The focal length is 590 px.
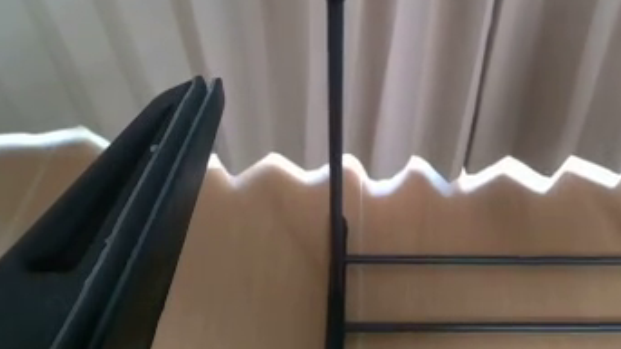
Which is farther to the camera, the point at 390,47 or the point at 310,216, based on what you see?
the point at 310,216

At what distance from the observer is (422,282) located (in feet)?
4.453

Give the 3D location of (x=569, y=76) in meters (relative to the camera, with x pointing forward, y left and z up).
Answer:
(1.269, -0.584, 0.220)

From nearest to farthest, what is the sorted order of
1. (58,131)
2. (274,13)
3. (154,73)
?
(274,13) → (154,73) → (58,131)

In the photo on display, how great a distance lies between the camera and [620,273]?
1.331 metres

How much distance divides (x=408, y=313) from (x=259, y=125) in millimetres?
567

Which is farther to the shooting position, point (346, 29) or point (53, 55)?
point (53, 55)

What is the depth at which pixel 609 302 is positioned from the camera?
128.7 cm

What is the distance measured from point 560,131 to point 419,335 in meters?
0.595

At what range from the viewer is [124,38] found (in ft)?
4.386

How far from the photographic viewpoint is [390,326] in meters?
1.285

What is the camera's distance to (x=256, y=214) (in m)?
1.518

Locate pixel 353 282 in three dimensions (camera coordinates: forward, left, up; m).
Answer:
(1.372, -0.102, -0.242)

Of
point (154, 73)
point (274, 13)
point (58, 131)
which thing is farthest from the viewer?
point (58, 131)

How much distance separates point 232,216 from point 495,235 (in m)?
0.643

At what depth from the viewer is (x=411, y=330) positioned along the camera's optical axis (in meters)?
1.281

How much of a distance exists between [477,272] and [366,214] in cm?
30.3

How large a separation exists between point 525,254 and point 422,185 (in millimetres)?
313

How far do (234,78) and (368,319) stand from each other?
605 mm

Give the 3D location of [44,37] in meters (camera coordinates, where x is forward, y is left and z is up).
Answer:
(1.377, 0.580, 0.308)

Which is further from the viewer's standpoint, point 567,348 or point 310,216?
point 310,216

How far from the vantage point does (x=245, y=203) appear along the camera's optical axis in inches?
60.70

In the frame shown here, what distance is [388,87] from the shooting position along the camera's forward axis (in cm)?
130.6
